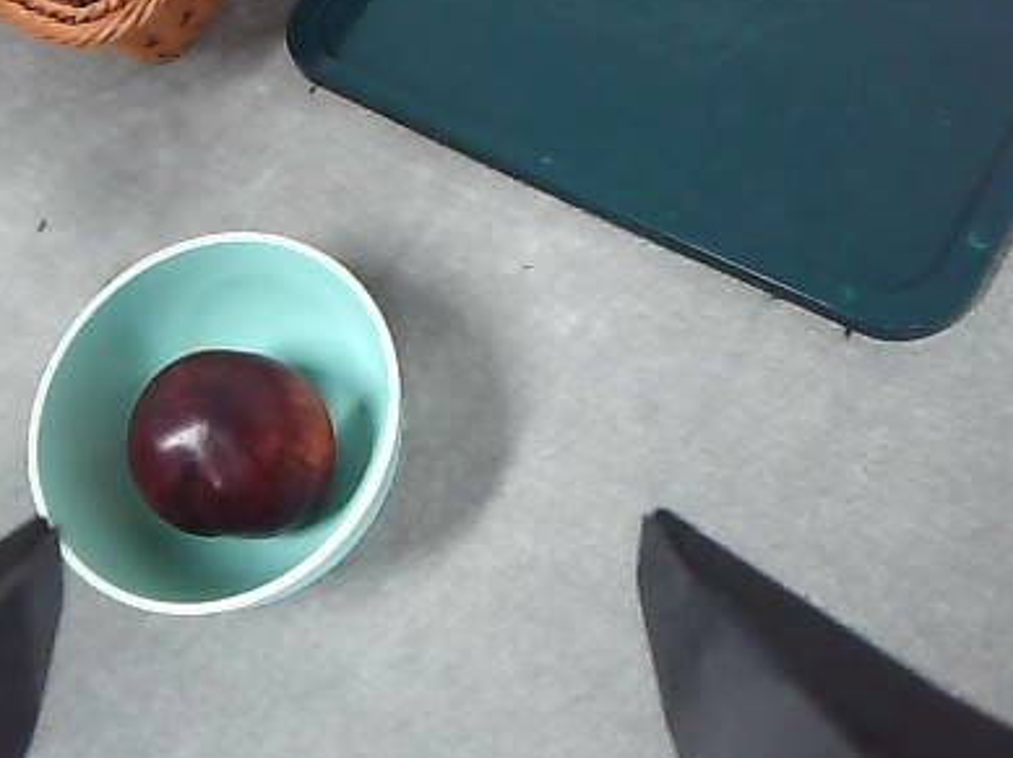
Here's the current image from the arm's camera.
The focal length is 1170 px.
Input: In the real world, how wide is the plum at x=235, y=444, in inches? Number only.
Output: 2.6
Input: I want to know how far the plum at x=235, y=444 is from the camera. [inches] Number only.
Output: 13.6
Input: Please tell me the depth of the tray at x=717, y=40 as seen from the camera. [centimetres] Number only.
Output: 41.8
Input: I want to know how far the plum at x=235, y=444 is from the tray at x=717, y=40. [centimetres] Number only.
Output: 22.3
